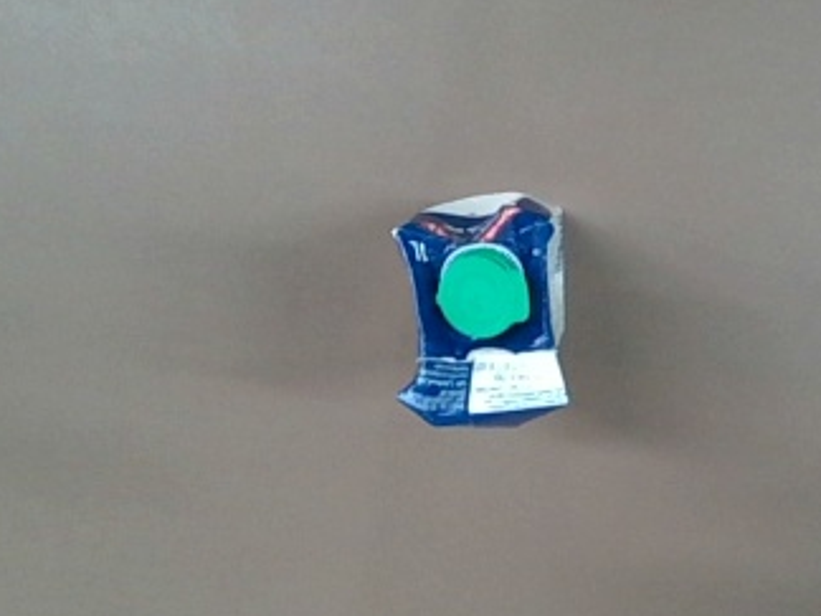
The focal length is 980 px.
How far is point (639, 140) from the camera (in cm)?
53.7
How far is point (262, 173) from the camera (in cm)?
54.6
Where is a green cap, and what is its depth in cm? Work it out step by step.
Location: (482, 295)
Endpoints: (462, 250), (503, 334)
Span in the image = sqrt((503 - 462)^2 + (334 - 250)^2) = 93 px
True span: about 3.4 cm
Depth = focal length * true span / span in the image = 980 * 3.4 / 93 = 35.8 cm
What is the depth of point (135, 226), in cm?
55.3
